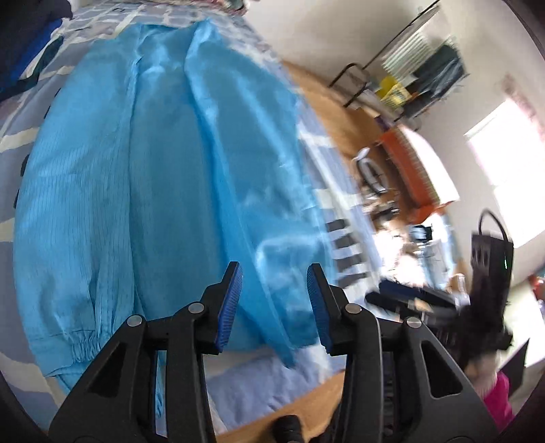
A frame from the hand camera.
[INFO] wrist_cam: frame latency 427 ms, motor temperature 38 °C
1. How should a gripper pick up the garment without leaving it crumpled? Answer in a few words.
Pinch an edge and lift slowly.
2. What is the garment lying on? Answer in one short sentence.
The garment is lying on a striped cloth.
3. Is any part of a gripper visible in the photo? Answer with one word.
Yes
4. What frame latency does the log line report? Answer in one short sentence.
The reported frame latency is 427 ms.
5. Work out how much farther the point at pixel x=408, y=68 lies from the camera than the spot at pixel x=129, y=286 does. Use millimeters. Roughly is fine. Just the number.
1087
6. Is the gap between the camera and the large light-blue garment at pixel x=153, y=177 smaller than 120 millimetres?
No
